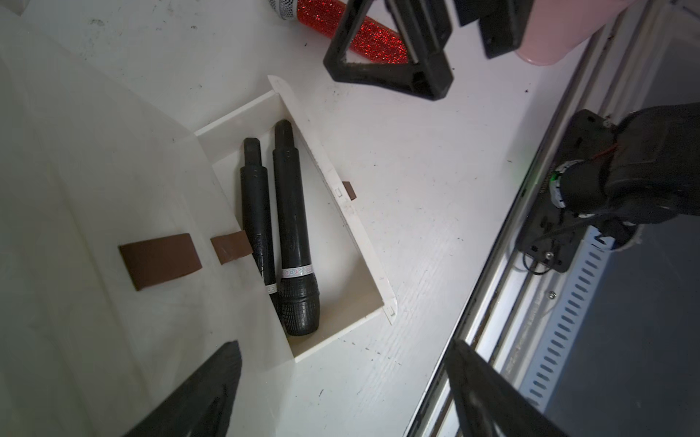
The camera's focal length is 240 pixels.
larger camera distance the point at [282, 164] or the point at [237, 33]:
the point at [237, 33]
the point at [144, 319] depth value:
10.6 cm
the point at [504, 337] vs the point at [238, 264] nearer:
the point at [238, 264]
the point at [623, 47] depth (from camera):
34.7 cm
